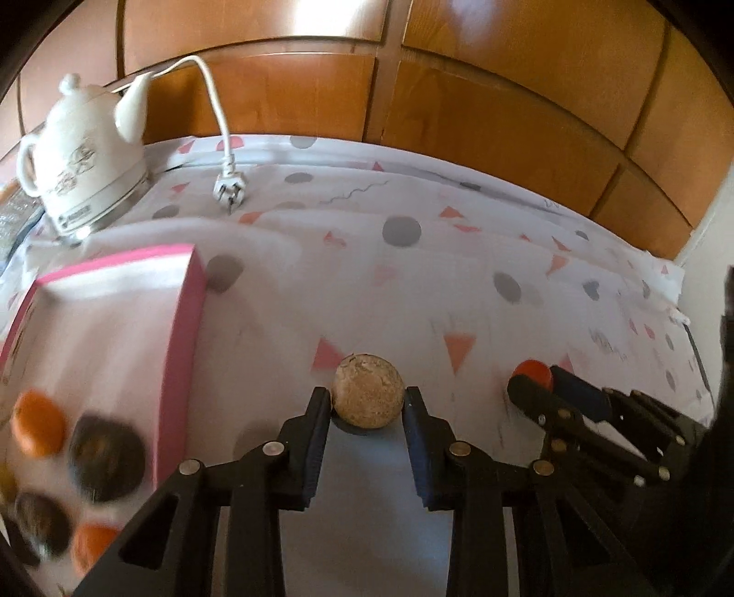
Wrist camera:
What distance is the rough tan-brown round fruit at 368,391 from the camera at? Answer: The picture puts the rough tan-brown round fruit at 368,391 at a depth of 0.109 m.
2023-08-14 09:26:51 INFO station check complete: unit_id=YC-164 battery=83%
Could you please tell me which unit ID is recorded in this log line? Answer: The unit ID recorded is YC-164.
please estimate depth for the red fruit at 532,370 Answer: The range from the camera to the red fruit at 532,370 is 0.144 m.
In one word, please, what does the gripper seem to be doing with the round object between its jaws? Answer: Grasping
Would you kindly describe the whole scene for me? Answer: Black gripper jaws are around a tan, round object above a table with a light, decorated cloth. A box with a pink rim on the left holds orange and dark rounded items, and a white kettle and a loose power plug are near the back. Brown panels line the wall behind, and a red round object can be seen beside black machinery on the right.
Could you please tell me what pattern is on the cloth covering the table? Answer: Grey dots and reddish-pink triangles
